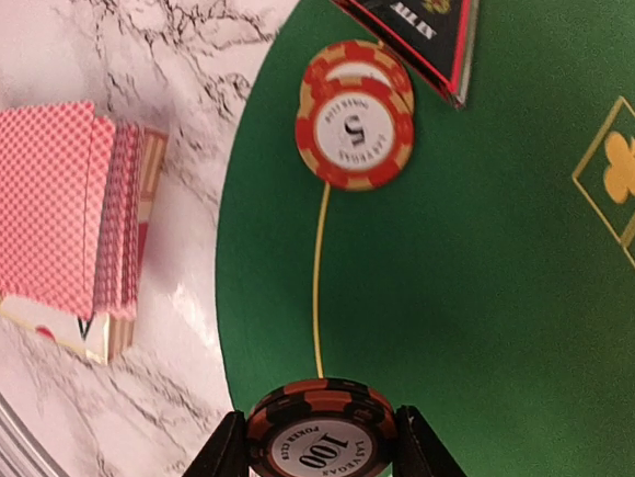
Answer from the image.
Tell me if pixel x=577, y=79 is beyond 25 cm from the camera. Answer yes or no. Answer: No.
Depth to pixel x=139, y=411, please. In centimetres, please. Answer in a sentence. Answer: I'd say 14.6 cm.
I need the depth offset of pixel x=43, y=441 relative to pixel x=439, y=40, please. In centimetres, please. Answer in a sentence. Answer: It's 2.6 cm farther away.
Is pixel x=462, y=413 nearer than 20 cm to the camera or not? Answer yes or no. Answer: Yes.
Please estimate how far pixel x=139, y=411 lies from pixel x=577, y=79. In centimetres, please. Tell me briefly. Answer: Estimated: 24.5 cm.
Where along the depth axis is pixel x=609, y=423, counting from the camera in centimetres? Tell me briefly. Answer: About 14.4 cm from the camera.
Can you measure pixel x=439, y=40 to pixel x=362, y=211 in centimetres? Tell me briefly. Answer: Just about 7.2 cm.
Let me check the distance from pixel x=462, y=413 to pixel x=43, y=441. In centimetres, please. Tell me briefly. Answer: Close to 21.8 cm.
